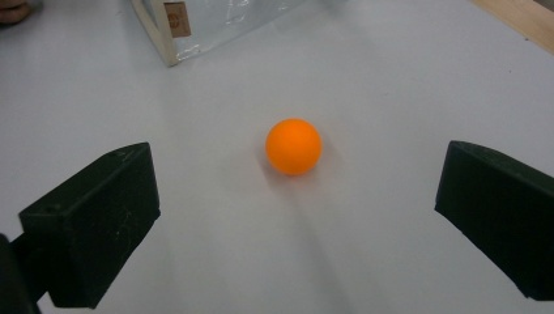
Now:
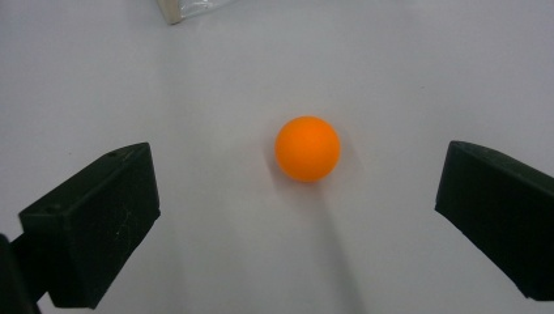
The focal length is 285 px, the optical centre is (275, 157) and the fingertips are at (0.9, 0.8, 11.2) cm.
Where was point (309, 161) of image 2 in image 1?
[296, 154]
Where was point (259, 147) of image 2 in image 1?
[251, 152]
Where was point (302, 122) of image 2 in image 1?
[287, 123]
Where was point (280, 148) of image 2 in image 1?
[270, 147]
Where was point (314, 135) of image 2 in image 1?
[298, 132]
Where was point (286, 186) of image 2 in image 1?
[278, 183]
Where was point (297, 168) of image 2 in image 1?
[285, 161]
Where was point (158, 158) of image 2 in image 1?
[158, 165]
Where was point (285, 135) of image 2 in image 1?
[274, 135]
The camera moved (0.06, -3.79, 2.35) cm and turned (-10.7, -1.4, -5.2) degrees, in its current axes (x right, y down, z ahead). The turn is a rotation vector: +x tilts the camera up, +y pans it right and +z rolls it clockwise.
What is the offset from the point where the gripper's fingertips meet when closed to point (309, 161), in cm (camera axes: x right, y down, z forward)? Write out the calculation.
Same point in image 1: (296, 154)
Lens distortion: small
With the camera's turn undone = (296, 154) rotated by (10.7, 1.4, 5.2) degrees = (306, 102)
Parallax in y = 102 − 161 = -59 px
Pixels from centre = 102 − 157 = -55 px
Depth = (focal length × move down − pixels from centre × move ahead) ÷ parallax = (285 × (-3.79) − (-55) × 2.35) ÷ (-59) = (-1080.15 − (-129.25)) ÷ (-59) = -950.9 ÷ (-59) = 16.1 cm
Right of the camera = (x − centre x) × depth ÷ focal length = (309 − 275) × 16.1 ÷ 285 = 1.9 cm
Down from the camera = (y − centre y) × depth ÷ focal length = (161 − 157) × 16.1 ÷ 285 = 0.2 cm
Offset = (right, down, depth) − fingertips = (1.9, 0.2, 16.1) − (0.9, 0.8, 11.2) = (1.0, -0.6, 4.9) cm
Between the fingers? no
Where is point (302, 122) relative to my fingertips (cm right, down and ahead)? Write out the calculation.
Same point in image 1: (287, 123)
Lens distortion: small
With the camera's turn undone = (287, 123) rotated by (10.7, 1.4, 5.2) degrees = (300, 69)
Parallax in y = 69 − 122 = -53 px
Pixels from centre = 69 − 157 = -88 px
Depth = (focal length × move down − pixels from centre × move ahead) ÷ parallax = (285 × (-3.79) − (-88) × 2.35) ÷ (-53) = (-1080.15 − (-206.8)) ÷ (-53) = -873.35 ÷ (-53) = 16.5 cm
Right of the camera = (x − centre x) × depth ÷ focal length = (302 − 275) × 16.5 ÷ 285 = 1.6 cm
Down from the camera = (y − centre y) × depth ÷ focal length = (122 − 157) × 16.5 ÷ 285 = -2.0 cm
Offset = (right, down, depth) − fingertips = (1.6, -2.0, 16.5) − (0.9, 0.8, 11.2) = (0.7, -2.8, 5.3) cm
Between the fingers? no
